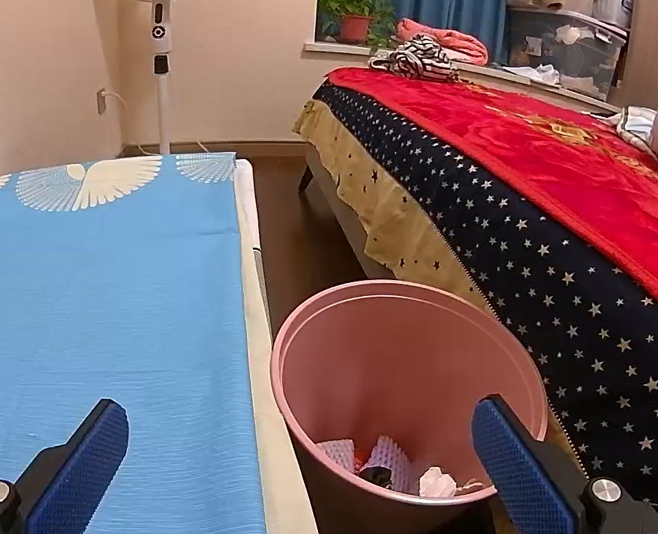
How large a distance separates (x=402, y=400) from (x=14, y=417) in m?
0.414

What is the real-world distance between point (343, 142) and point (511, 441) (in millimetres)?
914

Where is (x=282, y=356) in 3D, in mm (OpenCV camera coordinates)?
(-38, 74, 347)

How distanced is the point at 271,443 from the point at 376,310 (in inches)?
8.66

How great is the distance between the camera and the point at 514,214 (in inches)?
15.65

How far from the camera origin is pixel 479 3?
2.093 meters

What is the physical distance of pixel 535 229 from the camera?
1.213 feet

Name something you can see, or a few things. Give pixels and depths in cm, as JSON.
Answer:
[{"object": "red blanket", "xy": [576, 179], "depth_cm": 42.2}, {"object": "potted plant", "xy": [354, 13], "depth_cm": 166.7}, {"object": "collected trash", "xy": [403, 466], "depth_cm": 47.7}, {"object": "pink trash bin", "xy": [507, 345], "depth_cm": 39.8}, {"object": "bed", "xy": [611, 248], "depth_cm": 29.9}]

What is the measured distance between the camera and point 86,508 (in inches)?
2.84

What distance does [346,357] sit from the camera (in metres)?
0.459

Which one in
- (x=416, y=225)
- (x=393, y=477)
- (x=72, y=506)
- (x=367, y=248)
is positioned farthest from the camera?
(x=367, y=248)

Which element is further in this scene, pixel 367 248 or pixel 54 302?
pixel 367 248

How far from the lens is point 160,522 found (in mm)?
198

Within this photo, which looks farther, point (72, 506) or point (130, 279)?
point (130, 279)

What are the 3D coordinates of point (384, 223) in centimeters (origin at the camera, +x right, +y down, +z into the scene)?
(8.8, -7.1, 67.7)

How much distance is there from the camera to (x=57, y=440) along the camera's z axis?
0.761ft

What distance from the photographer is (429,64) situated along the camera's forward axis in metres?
1.005

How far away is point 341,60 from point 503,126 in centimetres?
121.7
